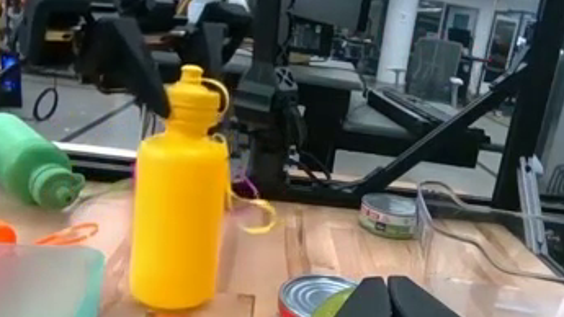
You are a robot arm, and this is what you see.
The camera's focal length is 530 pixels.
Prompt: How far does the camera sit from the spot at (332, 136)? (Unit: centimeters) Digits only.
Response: 111.7

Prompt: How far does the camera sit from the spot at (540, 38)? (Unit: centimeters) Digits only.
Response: 71.3

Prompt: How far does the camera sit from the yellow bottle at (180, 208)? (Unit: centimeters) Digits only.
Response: 41.8

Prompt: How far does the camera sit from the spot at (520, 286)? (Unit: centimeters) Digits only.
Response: 40.7

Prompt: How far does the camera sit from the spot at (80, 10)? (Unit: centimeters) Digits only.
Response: 40.2

